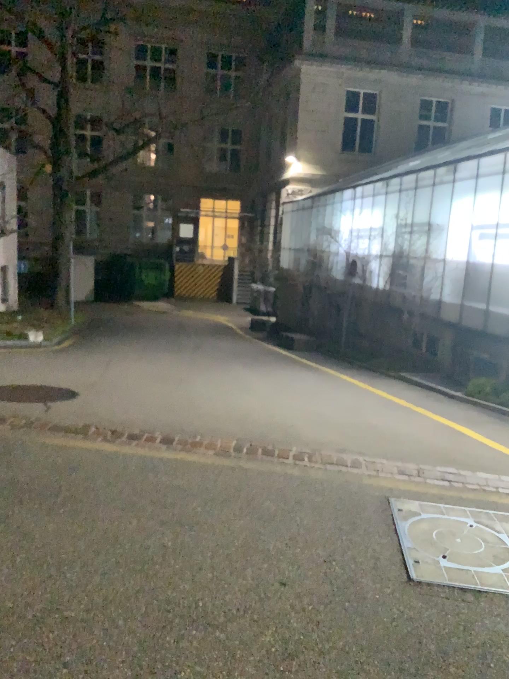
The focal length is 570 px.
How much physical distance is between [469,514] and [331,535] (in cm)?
112

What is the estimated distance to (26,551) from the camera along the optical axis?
3033mm

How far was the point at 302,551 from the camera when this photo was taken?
3307 millimetres

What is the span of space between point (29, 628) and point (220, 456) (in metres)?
2.38

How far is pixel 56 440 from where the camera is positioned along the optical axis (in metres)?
4.70

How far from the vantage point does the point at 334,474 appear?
4.55 metres

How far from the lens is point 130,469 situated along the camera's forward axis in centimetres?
428

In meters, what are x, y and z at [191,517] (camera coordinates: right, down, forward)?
(-0.40, 1.17, 3.61)

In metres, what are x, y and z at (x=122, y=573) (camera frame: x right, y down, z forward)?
(-0.68, 1.24, 2.92)

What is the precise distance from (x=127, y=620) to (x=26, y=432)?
105 inches

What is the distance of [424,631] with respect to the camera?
2686 mm

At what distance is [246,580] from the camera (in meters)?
2.97

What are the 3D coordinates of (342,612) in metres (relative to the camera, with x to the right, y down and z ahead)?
(0.43, 1.37, 2.77)

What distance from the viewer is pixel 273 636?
257cm

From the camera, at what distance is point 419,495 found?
426 centimetres
